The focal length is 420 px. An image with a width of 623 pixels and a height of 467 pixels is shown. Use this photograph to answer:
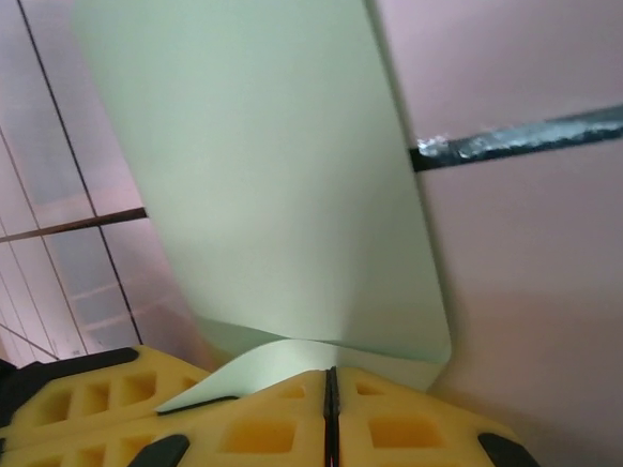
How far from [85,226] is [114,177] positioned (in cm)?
5.2

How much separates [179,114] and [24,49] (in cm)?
11.4

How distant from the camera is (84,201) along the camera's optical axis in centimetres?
18.3

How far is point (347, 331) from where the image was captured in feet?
0.306

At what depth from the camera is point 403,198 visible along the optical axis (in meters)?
0.073

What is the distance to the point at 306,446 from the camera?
6.1 cm

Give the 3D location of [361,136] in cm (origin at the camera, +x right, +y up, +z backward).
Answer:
(0.9, 1.7, -7.5)

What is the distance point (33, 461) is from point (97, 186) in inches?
3.83

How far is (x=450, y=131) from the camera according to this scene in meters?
0.063

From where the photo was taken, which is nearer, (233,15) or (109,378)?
(233,15)

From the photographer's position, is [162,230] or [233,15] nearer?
[233,15]

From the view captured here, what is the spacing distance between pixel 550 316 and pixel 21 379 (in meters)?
0.145

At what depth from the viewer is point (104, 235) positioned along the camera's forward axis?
17.8 cm

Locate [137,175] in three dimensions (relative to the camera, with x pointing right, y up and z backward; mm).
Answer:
(-57, 19, -140)

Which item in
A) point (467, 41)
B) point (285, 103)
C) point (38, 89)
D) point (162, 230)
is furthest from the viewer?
point (38, 89)

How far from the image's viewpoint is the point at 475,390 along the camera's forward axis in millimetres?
75

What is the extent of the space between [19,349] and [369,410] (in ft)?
1.734

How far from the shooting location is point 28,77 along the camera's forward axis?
0.182 metres

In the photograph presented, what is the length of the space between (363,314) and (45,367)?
0.107 m

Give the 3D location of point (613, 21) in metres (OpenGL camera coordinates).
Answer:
(0.034, 0.024, -0.046)

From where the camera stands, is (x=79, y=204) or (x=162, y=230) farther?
(x=79, y=204)

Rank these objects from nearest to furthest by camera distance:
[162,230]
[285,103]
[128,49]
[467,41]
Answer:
[467,41], [285,103], [128,49], [162,230]

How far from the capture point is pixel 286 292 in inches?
4.09
